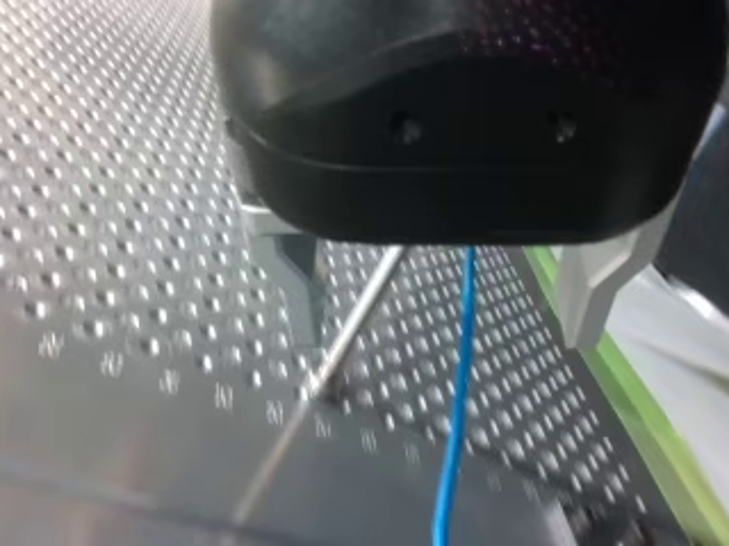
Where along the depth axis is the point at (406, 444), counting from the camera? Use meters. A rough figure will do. roughly 0.28 meters
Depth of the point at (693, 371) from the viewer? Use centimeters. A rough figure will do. roughly 53 centimeters
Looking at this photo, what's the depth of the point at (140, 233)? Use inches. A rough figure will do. roughly 13 inches
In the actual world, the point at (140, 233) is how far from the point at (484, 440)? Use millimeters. roughly 182 millimeters
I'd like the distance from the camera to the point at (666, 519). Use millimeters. roughly 330 millimeters
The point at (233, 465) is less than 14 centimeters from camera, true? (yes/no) no
